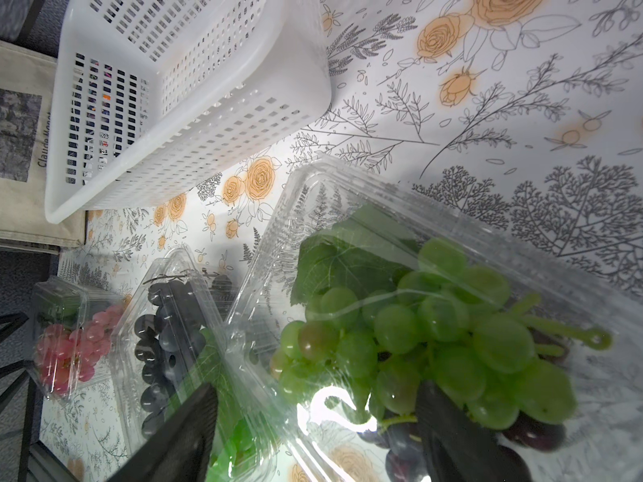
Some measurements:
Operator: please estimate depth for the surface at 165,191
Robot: ~293mm.
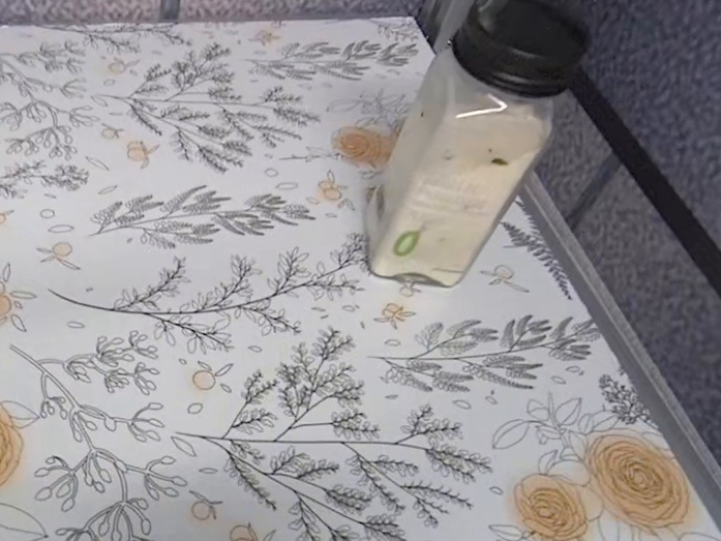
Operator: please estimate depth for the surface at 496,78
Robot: ~293mm.
